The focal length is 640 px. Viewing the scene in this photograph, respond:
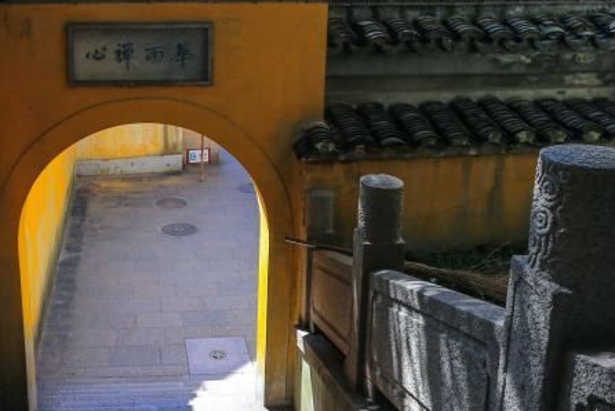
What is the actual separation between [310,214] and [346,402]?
1.72 m

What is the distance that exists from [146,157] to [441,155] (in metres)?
9.20

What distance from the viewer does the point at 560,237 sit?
2.39 meters

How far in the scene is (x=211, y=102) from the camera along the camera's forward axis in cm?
576

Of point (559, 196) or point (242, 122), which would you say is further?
point (242, 122)

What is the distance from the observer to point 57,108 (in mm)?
5381

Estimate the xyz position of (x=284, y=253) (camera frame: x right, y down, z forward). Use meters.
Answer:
(-0.26, 0.43, 6.41)

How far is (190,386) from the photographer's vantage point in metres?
7.57

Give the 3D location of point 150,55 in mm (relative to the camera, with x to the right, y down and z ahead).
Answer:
(-1390, -1326, 5438)

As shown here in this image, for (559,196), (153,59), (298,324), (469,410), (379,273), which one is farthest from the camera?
(298,324)

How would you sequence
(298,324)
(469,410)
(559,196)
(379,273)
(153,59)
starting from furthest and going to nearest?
(298,324) → (153,59) → (379,273) → (469,410) → (559,196)

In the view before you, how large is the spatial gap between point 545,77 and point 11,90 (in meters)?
5.04

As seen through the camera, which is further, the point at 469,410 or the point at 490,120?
the point at 490,120

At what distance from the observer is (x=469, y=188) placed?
6.34 metres

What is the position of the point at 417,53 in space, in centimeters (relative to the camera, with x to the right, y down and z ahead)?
(98, -144, 614)

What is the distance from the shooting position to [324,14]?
5.70 meters

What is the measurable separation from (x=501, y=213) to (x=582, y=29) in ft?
6.26

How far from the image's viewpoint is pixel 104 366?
7.86 meters

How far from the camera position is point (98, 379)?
7574 millimetres

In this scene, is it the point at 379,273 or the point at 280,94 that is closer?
the point at 379,273

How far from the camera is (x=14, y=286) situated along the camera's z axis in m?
5.90

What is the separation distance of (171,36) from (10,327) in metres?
3.23

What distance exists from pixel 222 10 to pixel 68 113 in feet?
5.51
